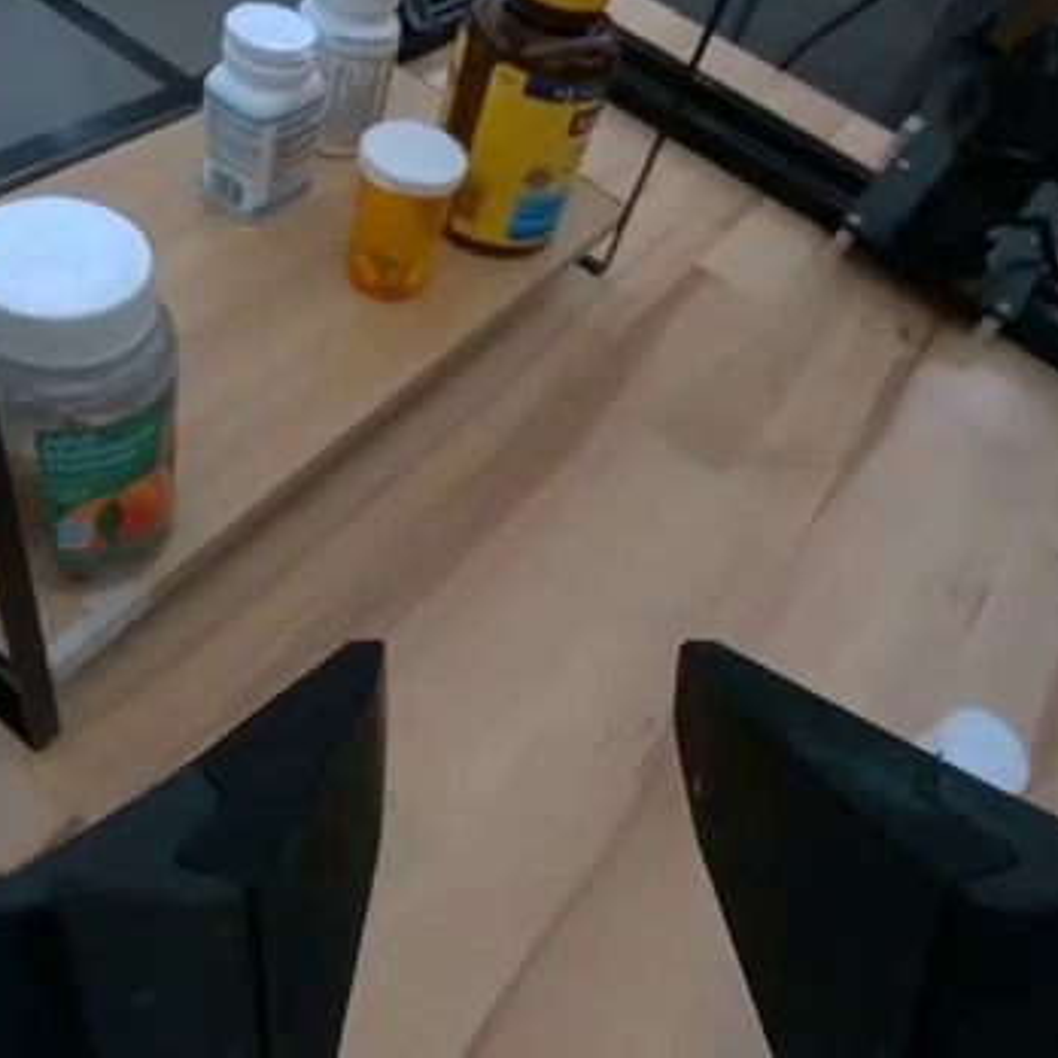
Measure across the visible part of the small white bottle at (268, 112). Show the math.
Real size: about 4.9 cm
Edge pixels: (204, 110), (316, 114)
Apparent size = sqrt((316 - 204)^2 + (114 - 110)^2) = 112 px
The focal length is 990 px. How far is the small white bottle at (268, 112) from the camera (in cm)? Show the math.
Distance from the camera = focal length * real size / apparent size = 990 * 4.9 / 112 = 43.3 cm
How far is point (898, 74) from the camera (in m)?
2.825
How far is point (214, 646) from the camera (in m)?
0.381
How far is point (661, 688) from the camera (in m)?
0.417
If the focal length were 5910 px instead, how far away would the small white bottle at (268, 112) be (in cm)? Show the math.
Distance from the camera = focal length * real size / apparent size = 5910 * 4.9 / 112 = 258.6 cm
